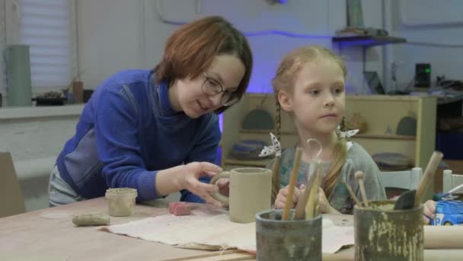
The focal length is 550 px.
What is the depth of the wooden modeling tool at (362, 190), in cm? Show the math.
Edges: (358, 170), (364, 206)
Physical size parallel to the image plane ≈ 5.2 cm
Size in the image = √((364 − 358)² + (206 − 170)²) = 36 px
Depth = focal length × physical size ÷ size in the image = 550 × 5.2 ÷ 36 = 79.4 cm
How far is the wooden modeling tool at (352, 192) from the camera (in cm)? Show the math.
Edges: (344, 181), (359, 205)
Physical size parallel to the image plane ≈ 4.2 cm
Size in the image = √((359 − 344)² + (205 − 181)²) = 28 px
Depth = focal length × physical size ÷ size in the image = 550 × 4.2 ÷ 28 = 82.5 cm
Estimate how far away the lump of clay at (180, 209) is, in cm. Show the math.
Edges: (168, 209), (191, 208)
Physical size parallel to the image plane ≈ 5.5 cm
Size in the image = √((191 − 168)² + (209 − 208)²) = 23 px
Depth = focal length × physical size ÷ size in the image = 550 × 5.5 ÷ 23 = 131.5 cm
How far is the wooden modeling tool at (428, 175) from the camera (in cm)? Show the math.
Edges: (439, 151), (414, 207)
Physical size parallel to the image plane ≈ 7.9 cm
Size in the image = √((439 − 414)² + (207 − 151)²) = 61 px
Depth = focal length × physical size ÷ size in the image = 550 × 7.9 ÷ 61 = 71.2 cm
